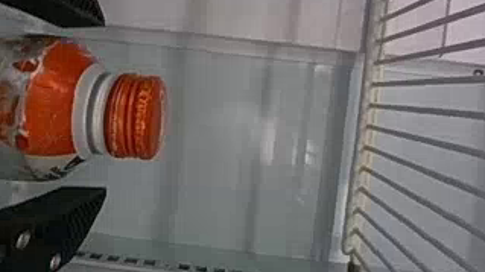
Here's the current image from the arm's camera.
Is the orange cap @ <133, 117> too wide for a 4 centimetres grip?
No
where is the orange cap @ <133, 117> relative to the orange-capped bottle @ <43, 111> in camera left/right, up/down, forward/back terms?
Right 3.2 centimetres, down 0.3 centimetres, forward 1.0 centimetres
